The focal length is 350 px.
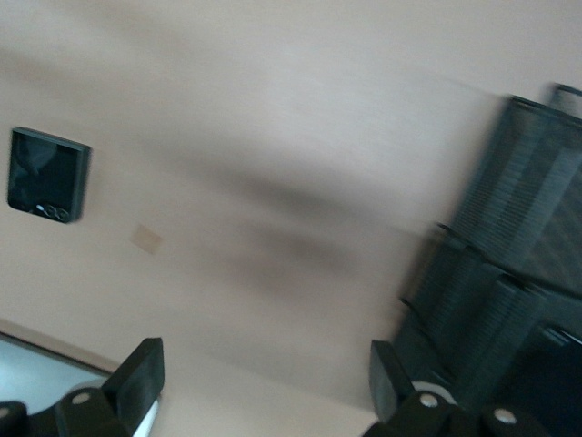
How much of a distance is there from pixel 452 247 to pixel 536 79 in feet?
0.569

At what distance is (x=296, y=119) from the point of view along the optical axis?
13.46 inches

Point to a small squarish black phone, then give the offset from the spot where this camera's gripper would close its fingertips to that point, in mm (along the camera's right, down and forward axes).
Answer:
(48, 174), offset (-239, -106, 193)

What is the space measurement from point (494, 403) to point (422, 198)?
0.606 feet

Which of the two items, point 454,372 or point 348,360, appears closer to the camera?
point 454,372

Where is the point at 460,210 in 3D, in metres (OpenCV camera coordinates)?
(0.165, -0.009, 0.346)

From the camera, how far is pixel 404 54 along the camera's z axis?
1.063ft

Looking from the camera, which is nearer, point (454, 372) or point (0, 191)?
point (454, 372)

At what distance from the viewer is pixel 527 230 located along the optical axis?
0.233 m

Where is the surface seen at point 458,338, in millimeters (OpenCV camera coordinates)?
(126, 90, 267)

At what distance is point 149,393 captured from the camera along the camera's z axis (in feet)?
0.445

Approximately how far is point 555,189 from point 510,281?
6.5 cm

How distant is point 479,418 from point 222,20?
0.352 metres

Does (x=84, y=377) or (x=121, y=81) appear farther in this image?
(x=84, y=377)

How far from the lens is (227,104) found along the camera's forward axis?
13.46 inches

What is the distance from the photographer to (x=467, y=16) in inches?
12.39

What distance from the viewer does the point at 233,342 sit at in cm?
39.9

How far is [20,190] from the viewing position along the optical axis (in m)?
0.362
